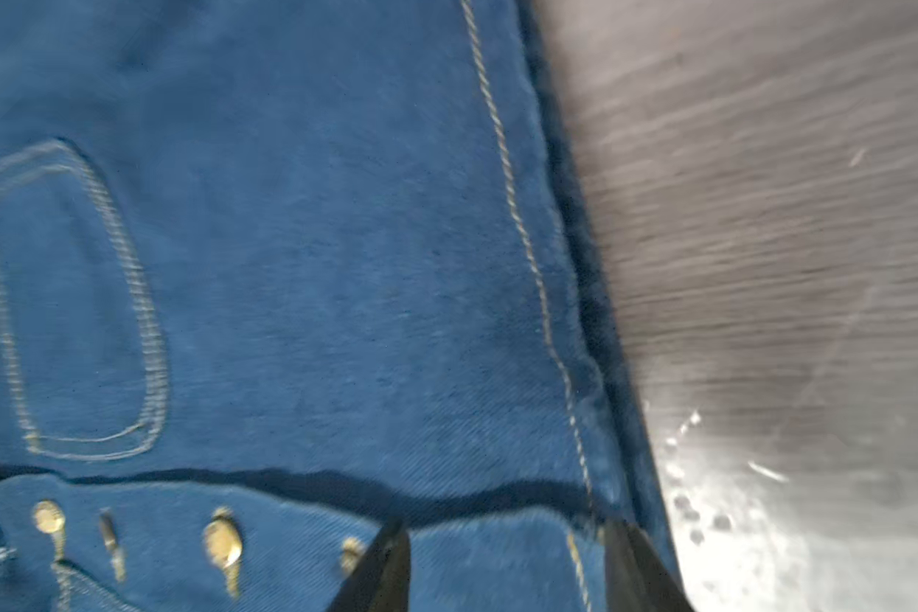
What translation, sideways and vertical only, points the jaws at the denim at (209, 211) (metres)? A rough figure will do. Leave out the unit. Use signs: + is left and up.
+0.10, +0.03
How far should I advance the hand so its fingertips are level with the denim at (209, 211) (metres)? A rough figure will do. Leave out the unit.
0.09
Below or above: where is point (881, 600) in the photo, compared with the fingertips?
below
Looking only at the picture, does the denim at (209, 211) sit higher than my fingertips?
yes
